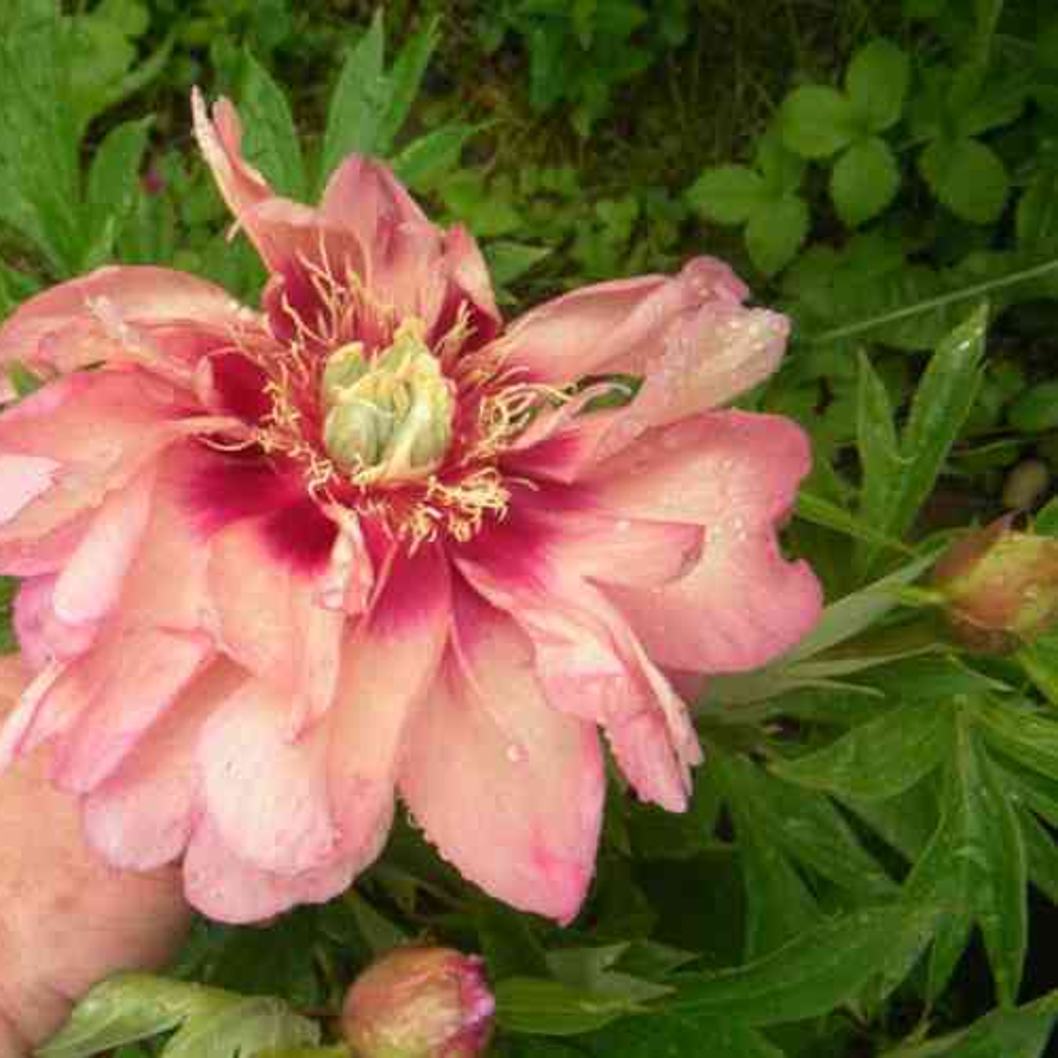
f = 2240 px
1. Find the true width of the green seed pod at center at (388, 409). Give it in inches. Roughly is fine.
1 inch
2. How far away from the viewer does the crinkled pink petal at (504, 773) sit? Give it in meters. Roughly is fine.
0.41 meters
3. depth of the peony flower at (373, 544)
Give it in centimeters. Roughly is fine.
42 centimeters
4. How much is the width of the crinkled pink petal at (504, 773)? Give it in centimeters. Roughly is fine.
4 centimeters
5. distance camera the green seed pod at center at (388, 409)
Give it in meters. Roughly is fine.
0.43 meters
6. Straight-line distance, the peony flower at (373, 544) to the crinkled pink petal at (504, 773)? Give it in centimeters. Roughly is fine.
5 centimeters
